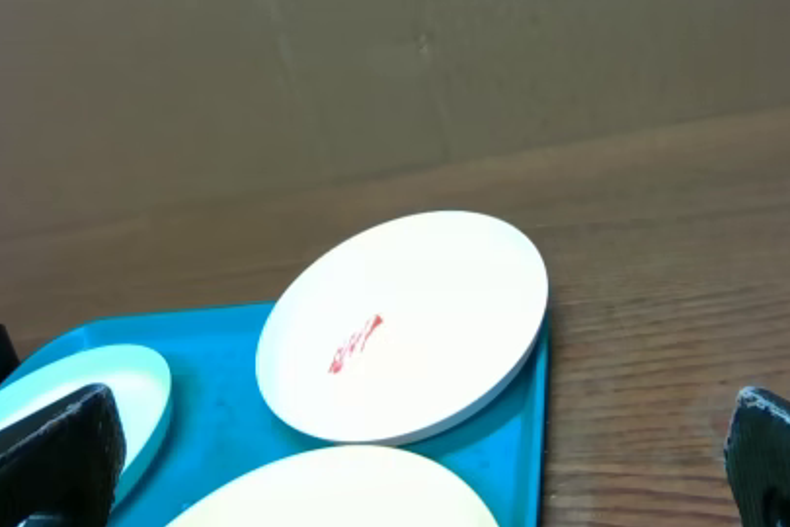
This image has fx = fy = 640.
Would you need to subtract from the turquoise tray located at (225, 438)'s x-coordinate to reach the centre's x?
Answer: No
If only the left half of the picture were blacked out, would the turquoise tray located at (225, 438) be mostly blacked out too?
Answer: Yes
